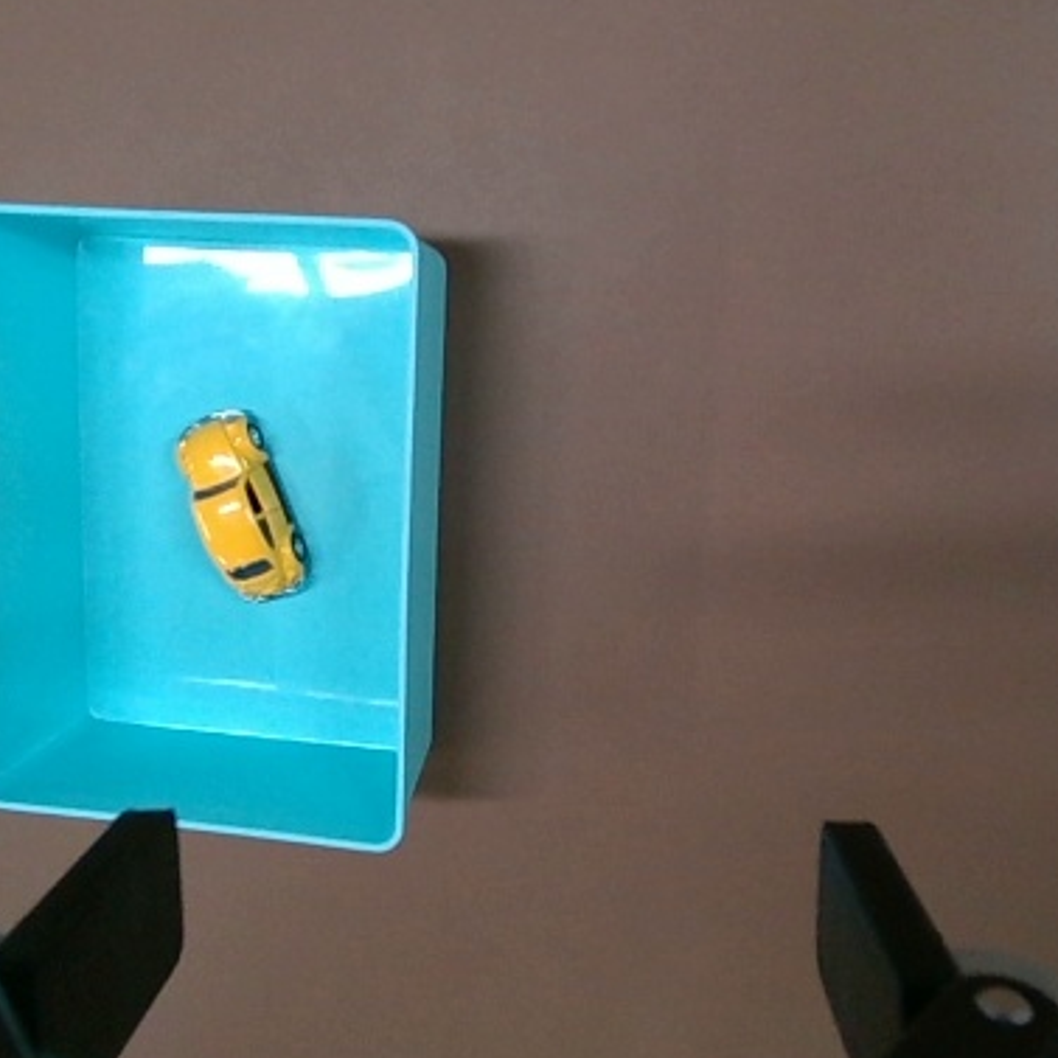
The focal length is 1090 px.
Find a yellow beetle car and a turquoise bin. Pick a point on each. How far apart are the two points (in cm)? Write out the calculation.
Yellow beetle car: pixel (245, 529), depth ≈ 61.3 cm
Turquoise bin: pixel (127, 683), depth ≈ 67.8 cm
Offset in the image plane ≈ 13.7 cm
Depth offset = 67.8 - 61.3 = 6.5 cm
Distance = √(offset in the image plane² + depth offset²) = √(13.7² + 6.5²) = 15.2 cm
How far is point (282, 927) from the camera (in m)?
0.69
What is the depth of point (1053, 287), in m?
0.58
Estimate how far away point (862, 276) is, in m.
0.59
